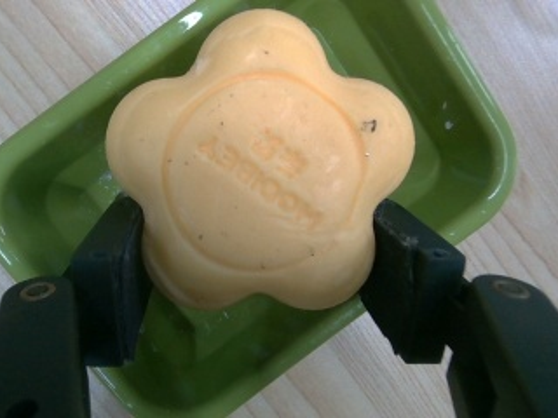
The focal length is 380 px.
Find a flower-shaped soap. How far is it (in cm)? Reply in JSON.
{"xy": [262, 143], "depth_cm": 6.7}
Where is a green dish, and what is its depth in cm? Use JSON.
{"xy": [213, 354], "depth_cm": 11.4}
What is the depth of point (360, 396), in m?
0.142
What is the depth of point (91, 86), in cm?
9.0
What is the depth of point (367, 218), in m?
0.076
